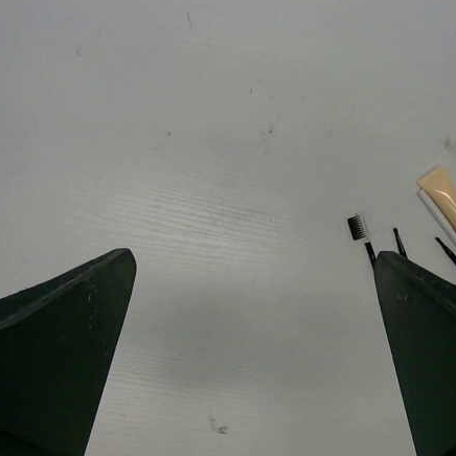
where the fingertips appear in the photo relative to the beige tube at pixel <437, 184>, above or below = below
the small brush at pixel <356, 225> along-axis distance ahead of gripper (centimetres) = 15.9
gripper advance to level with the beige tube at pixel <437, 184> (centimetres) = 20.1
